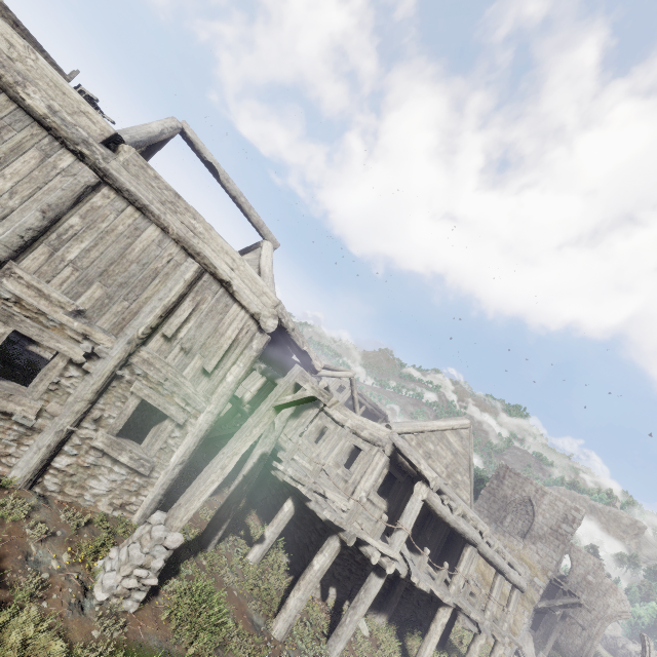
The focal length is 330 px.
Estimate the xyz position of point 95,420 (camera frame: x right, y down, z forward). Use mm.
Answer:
(-4557, 1800, 6438)

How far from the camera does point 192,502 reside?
229 inches

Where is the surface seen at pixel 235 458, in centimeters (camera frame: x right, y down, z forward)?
(-172, 241, 609)

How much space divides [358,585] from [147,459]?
31.9 feet

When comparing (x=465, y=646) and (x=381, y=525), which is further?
(x=465, y=646)

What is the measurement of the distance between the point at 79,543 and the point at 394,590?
12.2m

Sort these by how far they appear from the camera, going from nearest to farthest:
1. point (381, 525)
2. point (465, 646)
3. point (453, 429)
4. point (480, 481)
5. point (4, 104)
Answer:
1. point (4, 104)
2. point (381, 525)
3. point (453, 429)
4. point (465, 646)
5. point (480, 481)

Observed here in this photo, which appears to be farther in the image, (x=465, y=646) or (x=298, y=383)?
(x=465, y=646)

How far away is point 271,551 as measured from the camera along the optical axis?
34.9 feet

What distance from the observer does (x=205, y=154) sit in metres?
11.2

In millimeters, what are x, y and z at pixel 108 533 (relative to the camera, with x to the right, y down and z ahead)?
(-4085, 3799, 6094)

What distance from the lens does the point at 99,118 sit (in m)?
5.88

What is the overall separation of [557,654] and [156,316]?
4857 cm

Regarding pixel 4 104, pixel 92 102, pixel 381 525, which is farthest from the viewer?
pixel 381 525

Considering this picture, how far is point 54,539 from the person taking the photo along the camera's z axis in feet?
18.0

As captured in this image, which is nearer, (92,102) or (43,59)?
(43,59)

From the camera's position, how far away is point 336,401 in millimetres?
5477

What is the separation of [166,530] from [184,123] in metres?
11.5

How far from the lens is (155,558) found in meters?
5.51

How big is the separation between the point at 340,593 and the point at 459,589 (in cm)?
434

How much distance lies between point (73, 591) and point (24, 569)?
30.5 inches

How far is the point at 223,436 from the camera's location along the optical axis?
15.1 m

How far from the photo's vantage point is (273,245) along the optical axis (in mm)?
12930
